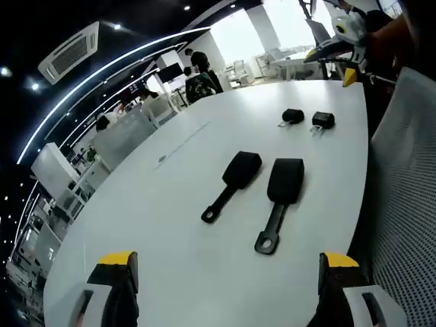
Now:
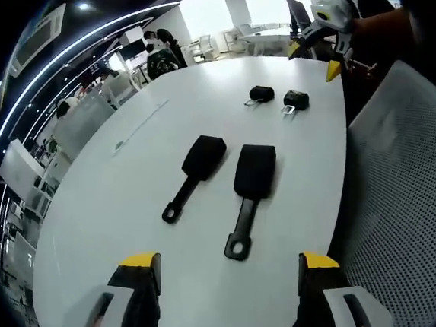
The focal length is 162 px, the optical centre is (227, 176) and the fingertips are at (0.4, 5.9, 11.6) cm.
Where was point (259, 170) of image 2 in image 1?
[289, 179]
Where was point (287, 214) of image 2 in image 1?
[312, 216]
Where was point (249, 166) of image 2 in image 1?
[281, 176]
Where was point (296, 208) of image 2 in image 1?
[320, 212]
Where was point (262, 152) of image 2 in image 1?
[291, 164]
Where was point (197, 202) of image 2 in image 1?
[235, 206]
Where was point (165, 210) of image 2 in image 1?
[204, 212]
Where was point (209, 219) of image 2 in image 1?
[244, 220]
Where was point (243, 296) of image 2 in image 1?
[268, 287]
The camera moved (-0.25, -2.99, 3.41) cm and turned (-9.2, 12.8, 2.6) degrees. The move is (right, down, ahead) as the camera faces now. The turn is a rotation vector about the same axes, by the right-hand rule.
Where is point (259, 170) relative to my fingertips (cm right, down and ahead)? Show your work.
Match in image 1: (289, 179)
Lens distortion: small
With the camera's turn undone = (289, 179) rotated by (9.2, -12.8, -2.6) degrees = (250, 151)
Parallax in y = 151 - 170 = -19 px
Pixels from centre = 151 - 176 = -25 px
Depth = (focal length * move down - pixels from centre * move ahead) / parallax = (162 * (-2.99) - (-25) * 3.41) / (-19) = (-484.38 - (-85.25)) / (-19) = -399.13 / (-19) = 21.0 cm
Right of the camera = (x - centre x) * depth / focal length = (259 - 227) * 21.0 / 162 = 4.1 cm
Down from the camera = (y - centre y) * depth / focal length = (170 - 176) * 21.0 / 162 = -0.8 cm
Offset = (right, down, depth) - fingertips = (4.1, -0.8, 21.0) - (0.4, 5.9, 11.6) = (3.7, -6.7, 9.4) cm
Would the fingertips close on that exact spot? no
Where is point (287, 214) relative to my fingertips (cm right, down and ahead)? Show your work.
Match in image 1: (312, 216)
Lens distortion: too large to triangulate
Depth: about 18.5 cm
Right of the camera: about 7.3 cm
Down from the camera: about 4.7 cm
Offset = (right, down, depth) - fingertips = (7.3, 4.7, 18.5) - (0.4, 5.9, 11.6) = (6.9, -1.2, 6.9) cm
Would the fingertips close on that exact spot? no
